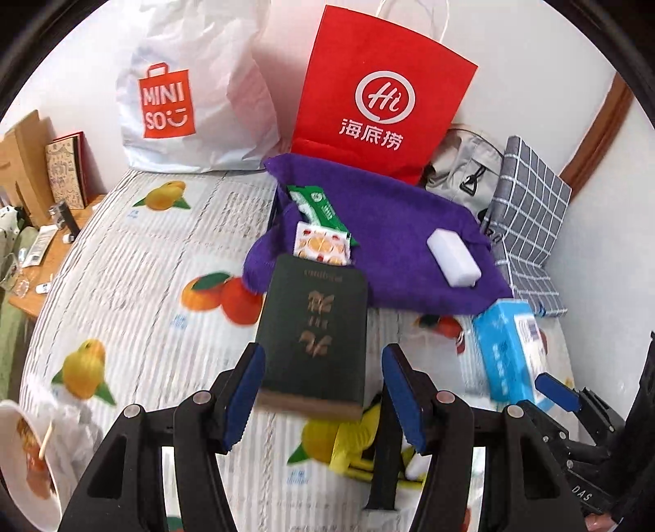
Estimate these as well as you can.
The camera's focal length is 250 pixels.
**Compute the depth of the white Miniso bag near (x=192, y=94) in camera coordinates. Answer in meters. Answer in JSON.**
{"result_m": 0.189}

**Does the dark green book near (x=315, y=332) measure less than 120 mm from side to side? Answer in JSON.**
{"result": true}

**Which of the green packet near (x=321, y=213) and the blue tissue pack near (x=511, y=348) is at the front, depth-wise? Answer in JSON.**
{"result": "blue tissue pack"}

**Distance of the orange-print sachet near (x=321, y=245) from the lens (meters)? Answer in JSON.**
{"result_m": 0.261}

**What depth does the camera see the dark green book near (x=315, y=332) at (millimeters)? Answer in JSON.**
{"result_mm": 169}

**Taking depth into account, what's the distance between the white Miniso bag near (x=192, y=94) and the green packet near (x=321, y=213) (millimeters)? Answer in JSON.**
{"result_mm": 223}

